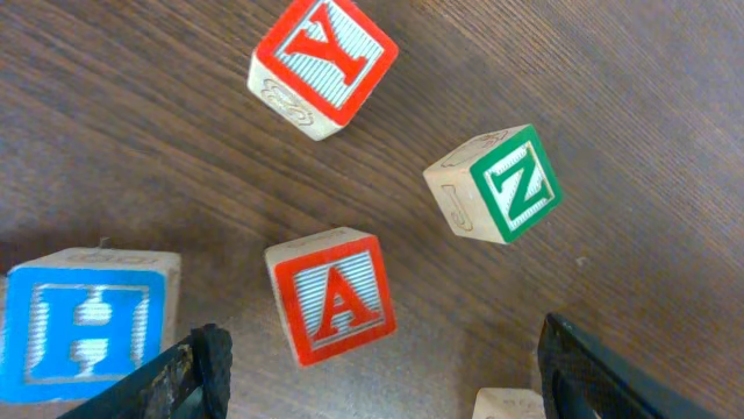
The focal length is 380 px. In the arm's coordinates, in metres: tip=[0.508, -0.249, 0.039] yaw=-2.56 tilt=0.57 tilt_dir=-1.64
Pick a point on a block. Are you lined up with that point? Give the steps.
Block: pixel (323, 56)
Going straight down, the gripper lands at: (352, 327)
Gap right in the image ~ -0.009 m
Gap up in the image ~ 0.075 m
Image right, in the arm's axes = (cos(yaw), sin(yaw)) = (cos(-2.56), sin(-2.56)) = (-0.836, -0.549)
Image up, in the arm's axes = (-sin(yaw), cos(yaw)) = (0.549, -0.836)
Move = gap right * image right + gap up * image up = -0.009 * (-0.836, -0.549) + 0.075 * (0.549, -0.836) = (0.049, -0.058) m
Target = tip + move = (0.508, -0.249) + (0.049, -0.058) = (0.557, -0.307) m
Distance to move = sqrt(0.049**2 + (-0.058)**2) = 0.076 m
Lined up (within 0.02 m)? 0.076 >= 0.02, so no
